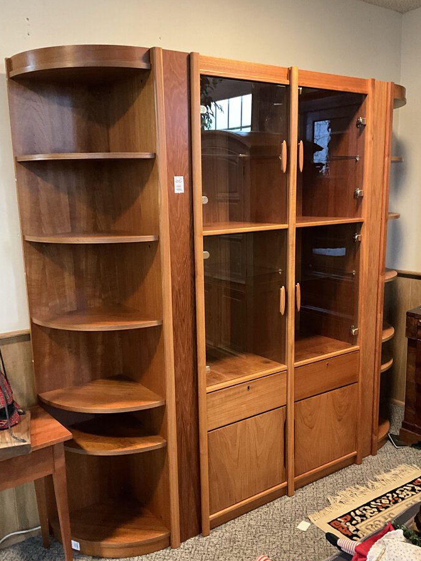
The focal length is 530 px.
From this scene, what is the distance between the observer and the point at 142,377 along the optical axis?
2.38 meters

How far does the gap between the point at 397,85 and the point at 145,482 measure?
93.0 inches

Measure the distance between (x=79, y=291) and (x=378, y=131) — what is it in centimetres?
168

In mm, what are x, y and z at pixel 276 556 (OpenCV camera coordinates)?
(281, 1172, 2225)

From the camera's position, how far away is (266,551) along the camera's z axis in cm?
226

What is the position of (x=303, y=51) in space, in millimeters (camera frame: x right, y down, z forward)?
(529, -1299, 3052)

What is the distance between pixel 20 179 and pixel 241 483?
1679mm

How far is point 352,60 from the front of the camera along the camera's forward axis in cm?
328

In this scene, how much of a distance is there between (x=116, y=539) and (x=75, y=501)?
0.34 meters

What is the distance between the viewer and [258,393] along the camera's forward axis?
8.10 feet

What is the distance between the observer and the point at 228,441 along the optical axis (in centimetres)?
240

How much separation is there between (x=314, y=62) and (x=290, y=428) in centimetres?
207

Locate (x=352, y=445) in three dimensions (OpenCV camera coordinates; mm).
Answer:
(789, 917, 2923)

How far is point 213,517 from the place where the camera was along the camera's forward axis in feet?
7.85

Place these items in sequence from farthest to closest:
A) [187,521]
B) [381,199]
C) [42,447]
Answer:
[381,199] → [187,521] → [42,447]

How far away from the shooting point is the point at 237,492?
8.11 ft

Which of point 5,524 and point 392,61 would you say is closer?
point 5,524

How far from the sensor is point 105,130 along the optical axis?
2347mm

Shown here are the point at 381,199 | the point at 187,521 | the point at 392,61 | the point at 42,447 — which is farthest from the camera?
the point at 392,61

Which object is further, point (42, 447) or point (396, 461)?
point (396, 461)

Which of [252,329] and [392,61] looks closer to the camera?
[252,329]

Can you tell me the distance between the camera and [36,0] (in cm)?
217

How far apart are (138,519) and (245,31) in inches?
96.9
